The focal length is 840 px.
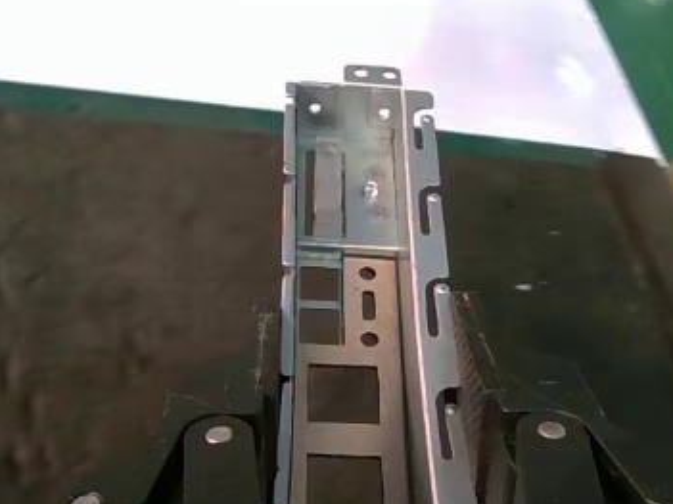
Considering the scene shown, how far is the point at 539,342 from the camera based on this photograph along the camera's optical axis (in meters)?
0.252

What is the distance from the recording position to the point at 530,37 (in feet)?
1.599

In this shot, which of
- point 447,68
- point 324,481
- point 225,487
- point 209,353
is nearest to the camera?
point 225,487

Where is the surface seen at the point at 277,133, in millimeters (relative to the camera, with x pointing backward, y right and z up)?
(-263, -19, 37)

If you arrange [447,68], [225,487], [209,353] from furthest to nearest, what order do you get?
[447,68] → [209,353] → [225,487]

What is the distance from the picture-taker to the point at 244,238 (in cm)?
23.2

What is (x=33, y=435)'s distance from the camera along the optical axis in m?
0.178

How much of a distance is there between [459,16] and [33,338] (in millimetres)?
344

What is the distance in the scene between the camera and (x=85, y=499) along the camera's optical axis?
10.5 cm

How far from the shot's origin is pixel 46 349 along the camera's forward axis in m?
0.190

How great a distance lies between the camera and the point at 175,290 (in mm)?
213

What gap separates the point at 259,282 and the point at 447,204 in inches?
2.99

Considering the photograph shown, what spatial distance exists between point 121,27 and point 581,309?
0.713ft

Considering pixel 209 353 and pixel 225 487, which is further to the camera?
pixel 209 353

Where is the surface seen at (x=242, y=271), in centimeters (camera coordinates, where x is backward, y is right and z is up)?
(-22.6, -2.5, -0.5)

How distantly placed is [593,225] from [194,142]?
13.9 cm

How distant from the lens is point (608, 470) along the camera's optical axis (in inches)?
4.53

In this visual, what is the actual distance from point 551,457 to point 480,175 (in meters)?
0.182

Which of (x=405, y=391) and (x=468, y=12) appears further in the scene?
(x=468, y=12)

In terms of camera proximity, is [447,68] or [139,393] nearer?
[139,393]

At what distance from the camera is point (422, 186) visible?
187 mm

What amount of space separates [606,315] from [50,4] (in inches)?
9.58

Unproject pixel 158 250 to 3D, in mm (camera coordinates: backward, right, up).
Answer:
(-218, -47, 0)
